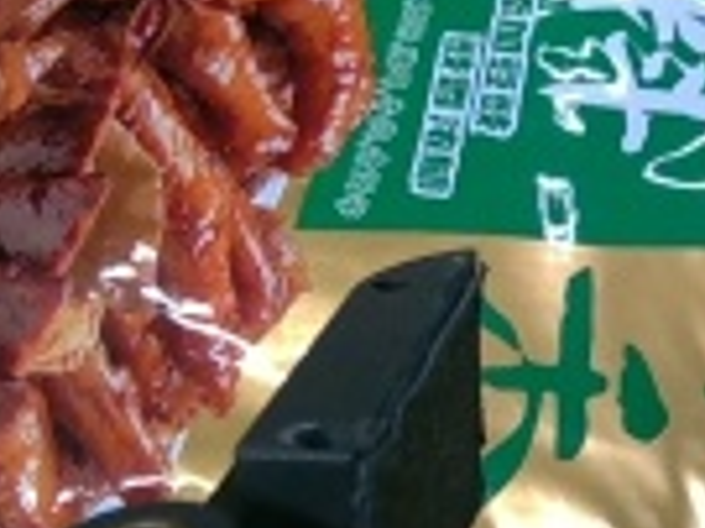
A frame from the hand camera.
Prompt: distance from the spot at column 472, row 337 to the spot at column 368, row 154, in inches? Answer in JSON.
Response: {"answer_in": 3.0}

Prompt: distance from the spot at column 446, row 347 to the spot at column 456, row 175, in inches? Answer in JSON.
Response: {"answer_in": 3.0}

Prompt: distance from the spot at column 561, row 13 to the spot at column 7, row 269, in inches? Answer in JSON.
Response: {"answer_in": 3.6}

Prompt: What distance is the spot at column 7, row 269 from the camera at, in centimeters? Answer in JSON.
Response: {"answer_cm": 18.9}

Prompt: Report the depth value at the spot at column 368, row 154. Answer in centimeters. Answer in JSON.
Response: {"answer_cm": 16.7}

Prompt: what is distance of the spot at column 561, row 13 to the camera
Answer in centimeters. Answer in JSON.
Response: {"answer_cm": 16.3}

